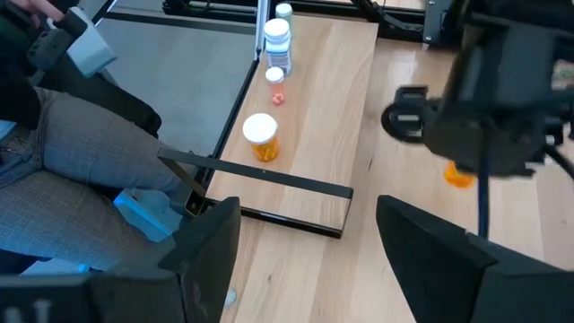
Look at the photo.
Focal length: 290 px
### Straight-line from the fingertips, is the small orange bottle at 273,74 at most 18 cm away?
no

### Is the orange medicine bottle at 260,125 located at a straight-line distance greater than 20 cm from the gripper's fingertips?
yes

